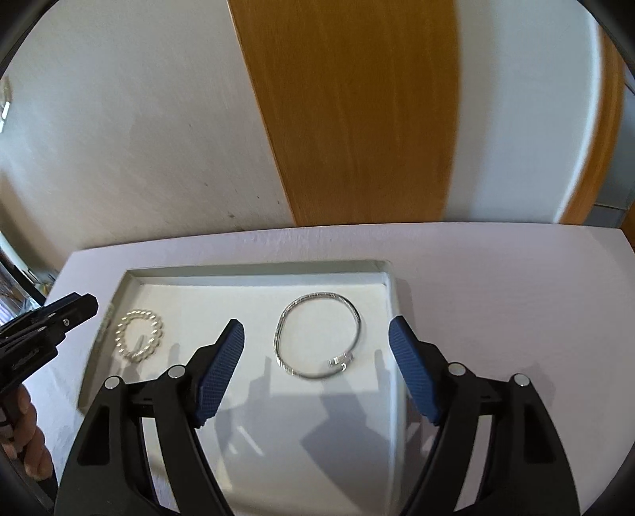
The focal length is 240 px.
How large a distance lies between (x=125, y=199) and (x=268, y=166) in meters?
0.242

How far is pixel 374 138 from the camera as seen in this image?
0.586ft

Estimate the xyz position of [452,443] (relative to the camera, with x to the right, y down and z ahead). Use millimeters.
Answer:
(34, 47, 41)

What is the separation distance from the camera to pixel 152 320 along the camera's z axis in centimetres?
21.7

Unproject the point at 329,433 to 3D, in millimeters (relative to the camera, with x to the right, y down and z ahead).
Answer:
(9, 117, 133)

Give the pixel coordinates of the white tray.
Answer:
(387, 315)

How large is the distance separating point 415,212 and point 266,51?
200mm

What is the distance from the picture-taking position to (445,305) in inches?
6.97

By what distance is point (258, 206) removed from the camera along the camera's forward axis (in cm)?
27.3

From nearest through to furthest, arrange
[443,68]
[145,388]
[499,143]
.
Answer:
[145,388]
[443,68]
[499,143]

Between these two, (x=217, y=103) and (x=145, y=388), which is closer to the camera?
(x=145, y=388)

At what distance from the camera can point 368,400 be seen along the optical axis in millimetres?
144

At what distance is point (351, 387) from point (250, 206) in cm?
21.8

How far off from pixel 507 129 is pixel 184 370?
28.5cm

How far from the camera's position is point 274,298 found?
21.1 centimetres

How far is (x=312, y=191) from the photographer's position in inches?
9.06

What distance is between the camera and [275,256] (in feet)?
0.807

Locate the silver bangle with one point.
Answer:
(319,335)

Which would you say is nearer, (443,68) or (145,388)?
(145,388)
